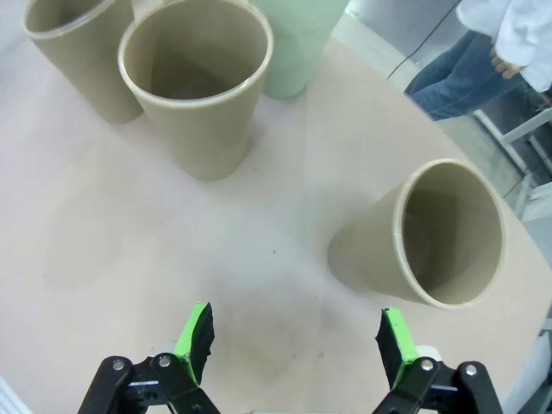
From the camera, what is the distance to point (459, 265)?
0.640ft

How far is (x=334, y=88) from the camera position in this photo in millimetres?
338

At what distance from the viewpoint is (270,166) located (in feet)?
1.02

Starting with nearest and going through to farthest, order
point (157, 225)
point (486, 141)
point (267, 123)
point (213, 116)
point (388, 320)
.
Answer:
point (388, 320), point (213, 116), point (157, 225), point (267, 123), point (486, 141)

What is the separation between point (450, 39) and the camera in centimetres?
140.3

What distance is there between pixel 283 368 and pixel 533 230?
1.81m

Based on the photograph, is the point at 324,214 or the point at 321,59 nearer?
the point at 324,214

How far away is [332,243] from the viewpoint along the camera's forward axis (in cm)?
29.7

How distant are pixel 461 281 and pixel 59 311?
0.37 m

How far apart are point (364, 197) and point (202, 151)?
0.18m

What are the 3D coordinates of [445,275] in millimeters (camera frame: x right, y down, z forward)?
(130, 44, 209)

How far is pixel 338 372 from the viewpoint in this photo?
284 mm

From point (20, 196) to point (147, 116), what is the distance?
0.588ft

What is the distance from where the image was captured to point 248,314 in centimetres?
28.4

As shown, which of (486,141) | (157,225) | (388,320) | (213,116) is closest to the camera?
(388,320)

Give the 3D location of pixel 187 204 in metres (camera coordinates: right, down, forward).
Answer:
(-0.086, -0.013, 0.294)

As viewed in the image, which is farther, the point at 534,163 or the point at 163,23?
the point at 534,163

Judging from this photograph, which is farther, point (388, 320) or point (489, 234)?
point (489, 234)

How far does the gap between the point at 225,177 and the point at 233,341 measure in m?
0.16

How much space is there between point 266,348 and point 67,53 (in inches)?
11.90

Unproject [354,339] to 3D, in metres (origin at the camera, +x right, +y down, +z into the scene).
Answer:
(0.080, 0.124, 0.292)

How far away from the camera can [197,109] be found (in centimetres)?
14.3

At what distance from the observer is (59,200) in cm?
27.6
